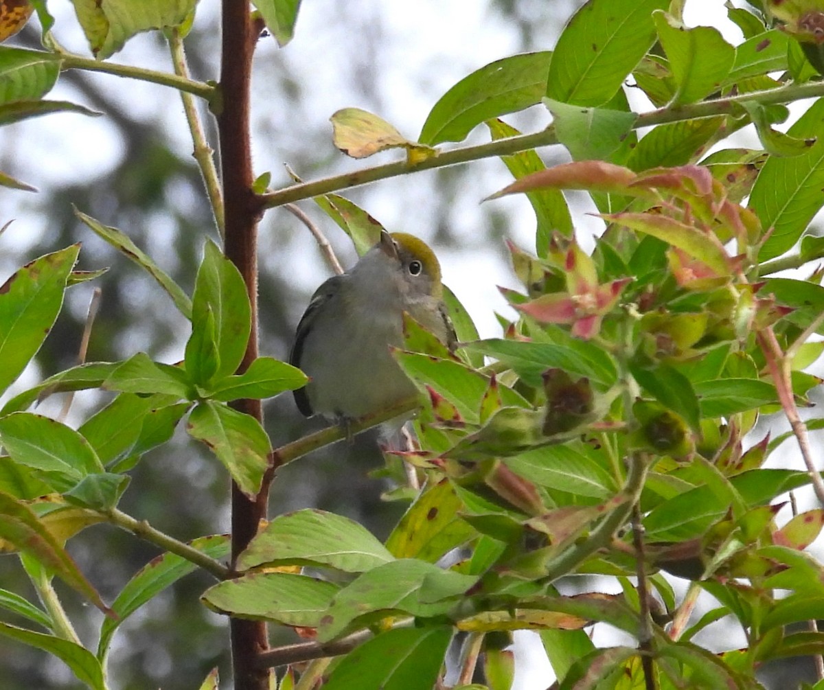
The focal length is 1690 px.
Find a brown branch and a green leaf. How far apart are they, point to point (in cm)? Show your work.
Brown branch: pixel (310, 651), depth ≈ 69.0 cm
Green leaf: pixel (394, 594), depth ≈ 58.8 cm
Gap across the image ≈ 5.2 cm
Depth gap = 69.0 − 58.8 = 10.2 cm
Straight-line distance = √(gap across the image² + depth gap²) = √(5.2² + 10.2²) = 11.4 cm
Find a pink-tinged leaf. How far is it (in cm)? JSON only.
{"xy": [575, 178], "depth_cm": 53.6}
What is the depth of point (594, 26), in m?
0.66
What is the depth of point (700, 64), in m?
0.64
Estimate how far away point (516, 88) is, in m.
0.71
